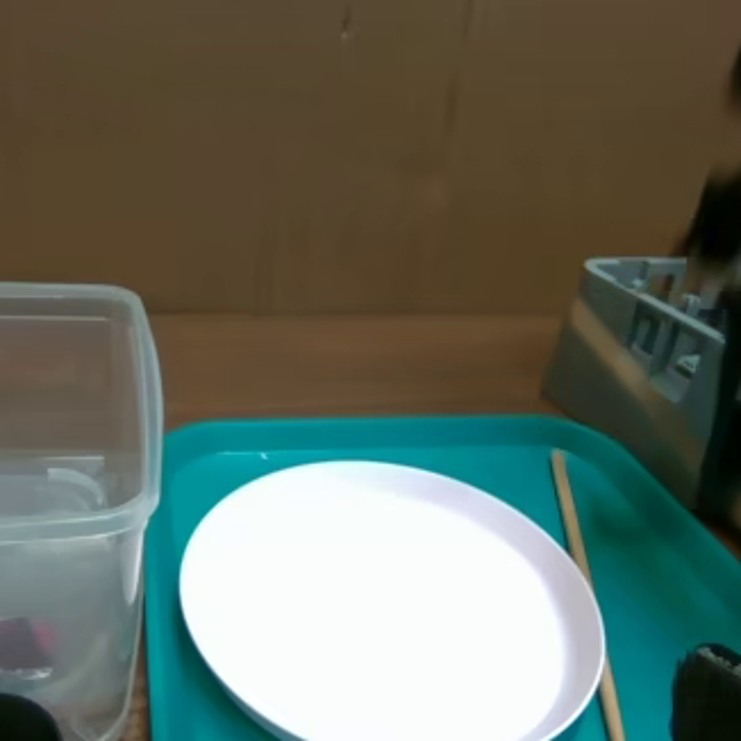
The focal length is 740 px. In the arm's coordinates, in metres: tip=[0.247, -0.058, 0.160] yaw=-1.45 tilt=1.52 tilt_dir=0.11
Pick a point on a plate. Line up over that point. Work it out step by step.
Plate: at (392, 612)
Going straight down, the gripper lands: below the image
Offset right in the image ~ 0.053 m
Offset up in the image ~ 0.181 m
Image right, in the arm's axes = (cos(yaw), sin(yaw)) = (cos(-1.45), sin(-1.45)) = (0.121, -0.993)
Image up, in the arm's axes = (-sin(yaw), cos(yaw)) = (0.993, 0.121)
Move = offset right * image right + offset up * image up = 0.053 * (0.121, -0.993) + 0.181 * (0.993, 0.121) = (0.186, -0.031) m
Target = tip + move = (0.247, -0.058) + (0.186, -0.031) = (0.433, -0.089) m
Distance to move = sqrt(0.186**2 + (-0.031)**2) = 0.189 m
Lined up already (within 0.02 m)? 0.189 >= 0.02, so no
